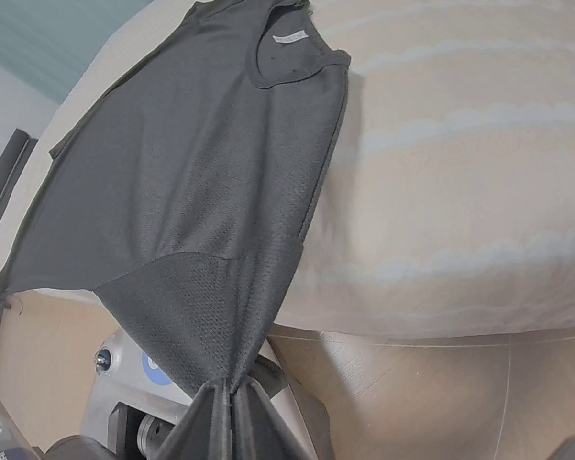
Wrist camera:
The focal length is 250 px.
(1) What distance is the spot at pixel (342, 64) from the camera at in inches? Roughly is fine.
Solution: approximately 7 inches
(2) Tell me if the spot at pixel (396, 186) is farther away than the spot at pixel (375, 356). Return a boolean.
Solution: false
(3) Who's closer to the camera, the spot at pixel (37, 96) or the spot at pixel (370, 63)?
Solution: the spot at pixel (370, 63)
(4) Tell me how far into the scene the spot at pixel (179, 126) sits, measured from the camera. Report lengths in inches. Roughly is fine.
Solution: approximately 9 inches
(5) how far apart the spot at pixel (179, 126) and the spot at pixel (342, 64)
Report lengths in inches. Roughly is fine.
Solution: approximately 6 inches
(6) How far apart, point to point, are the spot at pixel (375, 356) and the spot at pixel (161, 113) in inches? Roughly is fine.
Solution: approximately 21 inches
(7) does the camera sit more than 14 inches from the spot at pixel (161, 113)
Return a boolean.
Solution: false
